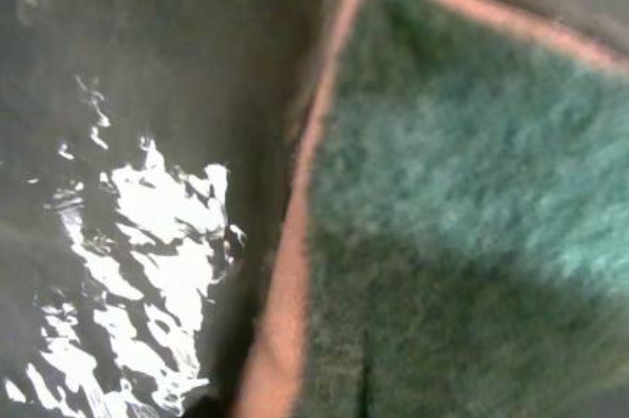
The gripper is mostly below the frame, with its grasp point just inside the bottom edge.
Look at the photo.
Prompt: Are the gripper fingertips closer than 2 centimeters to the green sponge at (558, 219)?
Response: No.

